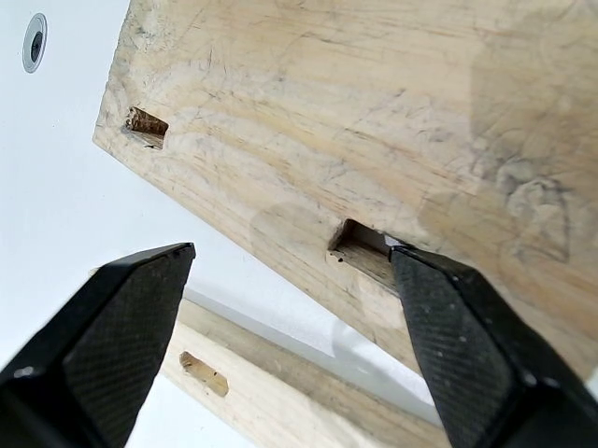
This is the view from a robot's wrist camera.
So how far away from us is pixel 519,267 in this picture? The camera is 7.9 centimetres from pixel 519,267.
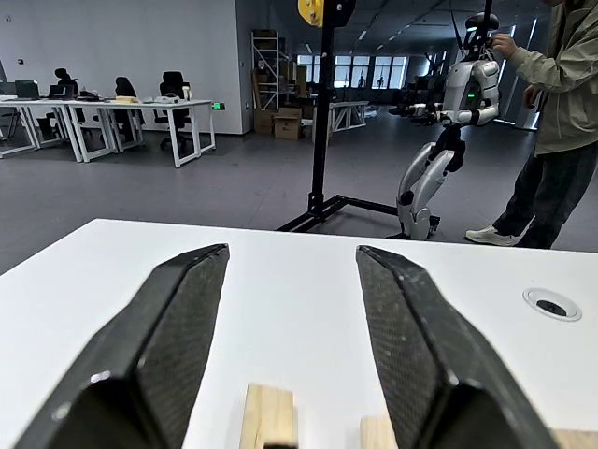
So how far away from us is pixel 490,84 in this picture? The camera is 128.4 centimetres from pixel 490,84.
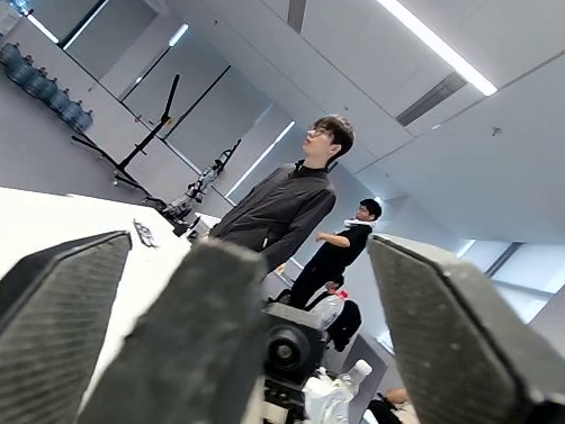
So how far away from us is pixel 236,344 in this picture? The camera is 7.9 centimetres from pixel 236,344.
